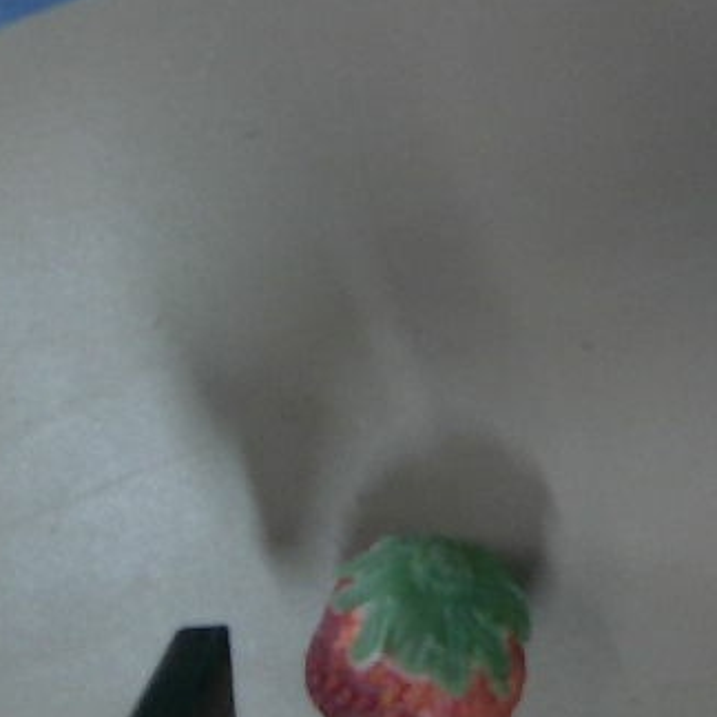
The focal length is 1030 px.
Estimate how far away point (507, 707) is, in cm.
14.6
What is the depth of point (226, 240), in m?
0.152
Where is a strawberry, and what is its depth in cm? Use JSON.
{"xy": [419, 642], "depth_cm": 14.1}
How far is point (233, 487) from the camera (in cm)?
16.1
